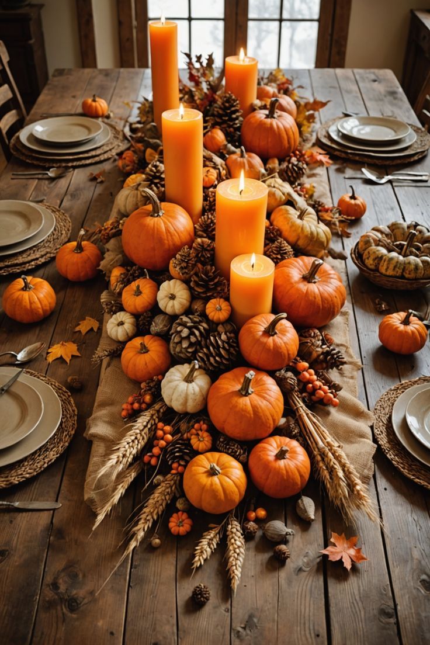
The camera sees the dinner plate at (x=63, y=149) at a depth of 2.63 meters.
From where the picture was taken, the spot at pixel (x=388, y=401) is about 1.79 meters away.
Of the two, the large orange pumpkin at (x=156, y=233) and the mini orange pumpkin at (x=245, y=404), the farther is the large orange pumpkin.
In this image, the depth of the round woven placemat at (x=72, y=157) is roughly 2.60 meters.
